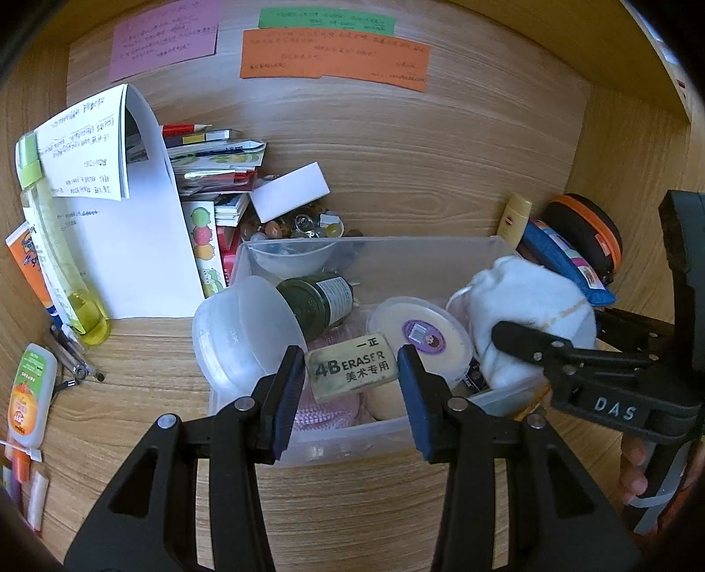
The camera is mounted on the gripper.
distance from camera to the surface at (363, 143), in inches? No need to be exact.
11 inches.
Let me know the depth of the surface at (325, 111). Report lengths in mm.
Its depth is about 254 millimeters.
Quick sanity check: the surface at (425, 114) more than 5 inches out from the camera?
Yes.
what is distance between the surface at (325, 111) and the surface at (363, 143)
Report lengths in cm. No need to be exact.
approx 6 centimeters
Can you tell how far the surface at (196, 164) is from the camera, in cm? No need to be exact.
Maybe 17 centimeters.
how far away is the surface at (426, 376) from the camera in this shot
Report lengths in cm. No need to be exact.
Somewhere near 9 centimeters.
